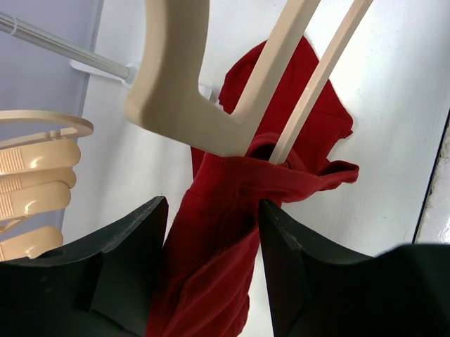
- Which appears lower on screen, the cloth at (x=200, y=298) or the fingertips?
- The cloth at (x=200, y=298).
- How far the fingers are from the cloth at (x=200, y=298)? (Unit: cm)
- About 4.8 cm.
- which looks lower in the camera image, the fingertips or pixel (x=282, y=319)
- Pixel (x=282, y=319).
